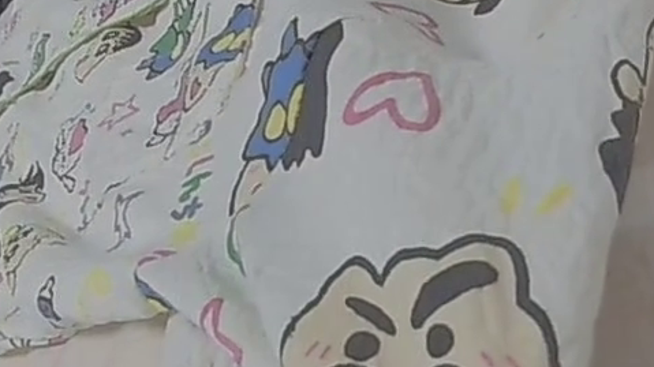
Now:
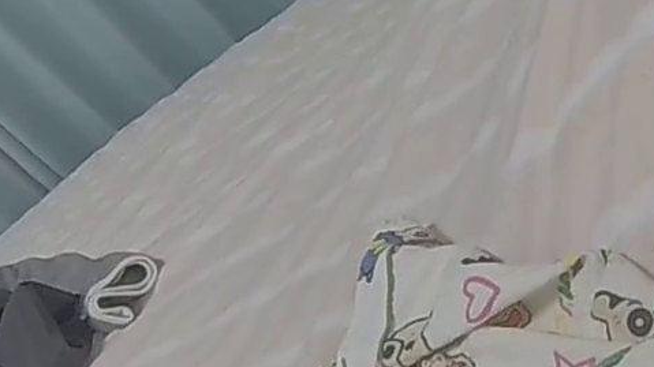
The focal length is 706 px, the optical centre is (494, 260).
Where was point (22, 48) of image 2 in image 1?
out of view
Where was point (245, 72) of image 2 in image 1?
out of view
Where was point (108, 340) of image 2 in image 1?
out of view
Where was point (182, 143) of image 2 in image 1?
out of view
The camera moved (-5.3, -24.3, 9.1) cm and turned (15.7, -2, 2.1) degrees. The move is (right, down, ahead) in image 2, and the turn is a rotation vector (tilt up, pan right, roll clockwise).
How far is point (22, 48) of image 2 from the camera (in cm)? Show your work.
Same point in image 1: out of view, so can't triangulate
Depth by eye ≈ 141.9 cm
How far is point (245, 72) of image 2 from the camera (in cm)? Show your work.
Same point in image 1: out of view, so can't triangulate
Depth by eye ≈ 107.1 cm
